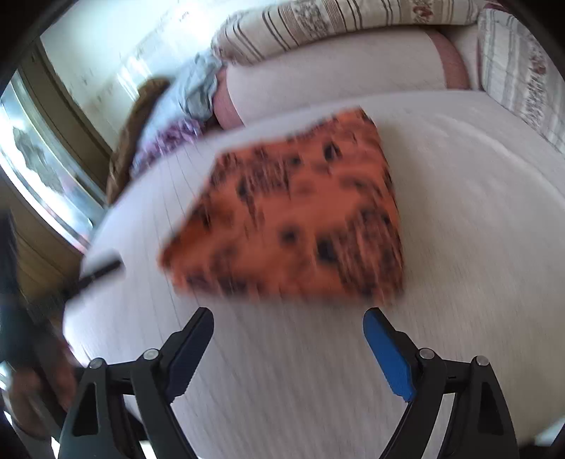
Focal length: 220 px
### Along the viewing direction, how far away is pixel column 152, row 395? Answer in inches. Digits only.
1.8

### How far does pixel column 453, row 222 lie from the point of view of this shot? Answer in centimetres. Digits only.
14.4

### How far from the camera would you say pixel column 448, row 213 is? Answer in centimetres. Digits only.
15.1

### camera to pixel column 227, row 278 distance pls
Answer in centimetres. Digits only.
16.0

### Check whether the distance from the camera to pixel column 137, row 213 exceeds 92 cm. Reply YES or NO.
NO.

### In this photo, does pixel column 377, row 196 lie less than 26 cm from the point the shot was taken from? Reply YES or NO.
YES.

